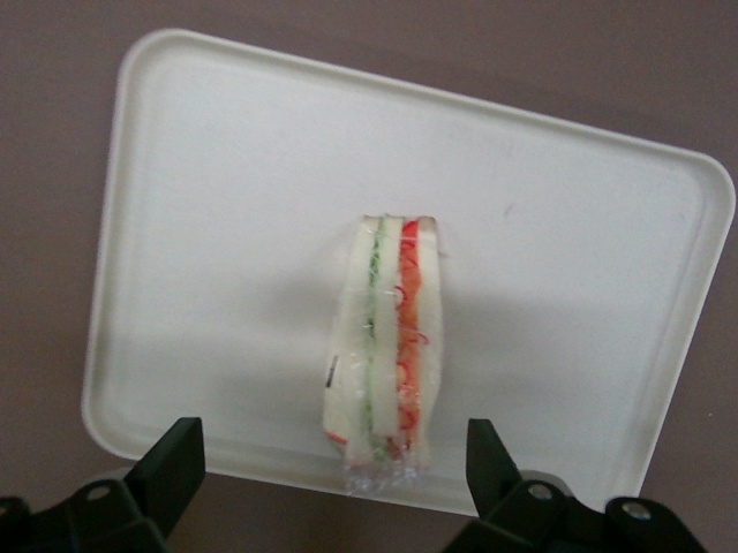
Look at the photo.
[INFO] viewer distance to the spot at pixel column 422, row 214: 276 millimeters
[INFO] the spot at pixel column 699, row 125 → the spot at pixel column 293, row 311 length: 279 millimeters
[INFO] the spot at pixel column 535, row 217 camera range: 279 millimeters
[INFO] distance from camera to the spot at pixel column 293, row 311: 283 millimeters
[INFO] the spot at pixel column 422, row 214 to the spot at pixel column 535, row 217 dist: 71 millimeters
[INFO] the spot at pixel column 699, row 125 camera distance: 277 millimeters
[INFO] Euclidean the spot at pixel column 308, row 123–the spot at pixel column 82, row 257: 162 millimeters
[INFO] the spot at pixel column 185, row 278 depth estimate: 276 millimeters
